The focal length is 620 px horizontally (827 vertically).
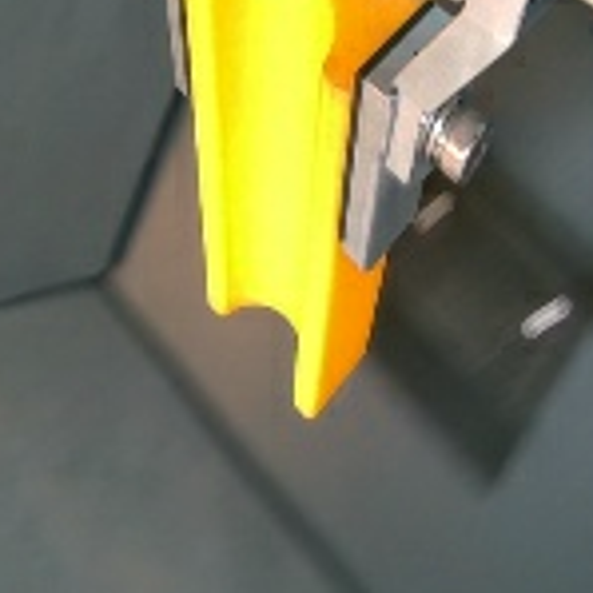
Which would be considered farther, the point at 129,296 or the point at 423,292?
the point at 129,296

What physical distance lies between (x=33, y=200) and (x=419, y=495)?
318 mm

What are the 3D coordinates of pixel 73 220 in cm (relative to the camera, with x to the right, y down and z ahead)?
(-17.1, -4.4, 46.6)

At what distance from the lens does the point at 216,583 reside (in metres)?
0.427

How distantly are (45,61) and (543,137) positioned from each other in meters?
0.322

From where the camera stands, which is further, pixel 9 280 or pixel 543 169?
pixel 9 280

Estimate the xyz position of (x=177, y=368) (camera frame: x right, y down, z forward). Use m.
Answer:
(-0.093, 0.041, 0.480)

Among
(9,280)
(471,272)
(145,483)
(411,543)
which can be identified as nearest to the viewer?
(471,272)

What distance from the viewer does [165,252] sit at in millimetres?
472

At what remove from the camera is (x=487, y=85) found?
0.360 meters

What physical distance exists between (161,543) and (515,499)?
23.4 centimetres

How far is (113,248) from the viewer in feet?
1.602

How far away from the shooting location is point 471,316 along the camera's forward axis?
0.373 metres

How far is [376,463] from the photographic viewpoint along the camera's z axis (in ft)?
1.371

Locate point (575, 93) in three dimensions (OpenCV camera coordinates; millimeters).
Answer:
(151, -83, 342)

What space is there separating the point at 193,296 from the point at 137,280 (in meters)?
0.054

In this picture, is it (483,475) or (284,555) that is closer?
(483,475)

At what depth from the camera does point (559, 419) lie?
0.366 metres

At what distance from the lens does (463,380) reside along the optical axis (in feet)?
1.229

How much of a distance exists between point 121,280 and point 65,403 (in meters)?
0.084

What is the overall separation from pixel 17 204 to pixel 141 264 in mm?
98

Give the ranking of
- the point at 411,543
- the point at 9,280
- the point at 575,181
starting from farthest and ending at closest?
the point at 9,280 → the point at 411,543 → the point at 575,181

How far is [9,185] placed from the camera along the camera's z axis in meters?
0.447
